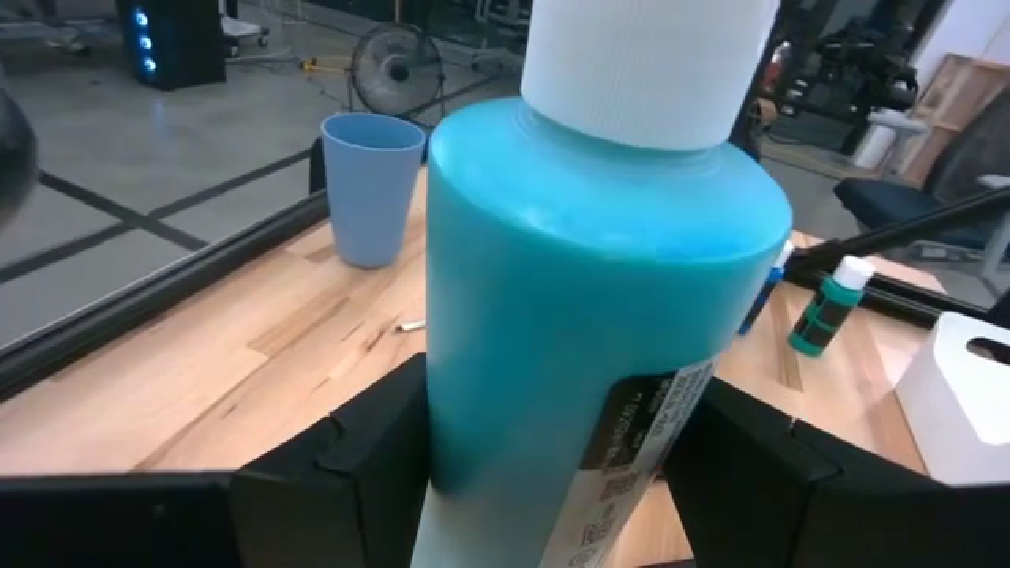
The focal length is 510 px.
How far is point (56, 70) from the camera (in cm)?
291.7
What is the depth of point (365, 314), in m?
0.424
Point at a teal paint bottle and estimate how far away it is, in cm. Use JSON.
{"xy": [832, 305], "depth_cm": 46.8}
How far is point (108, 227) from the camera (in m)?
1.835
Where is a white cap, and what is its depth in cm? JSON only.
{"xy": [639, 65], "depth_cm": 5.1}
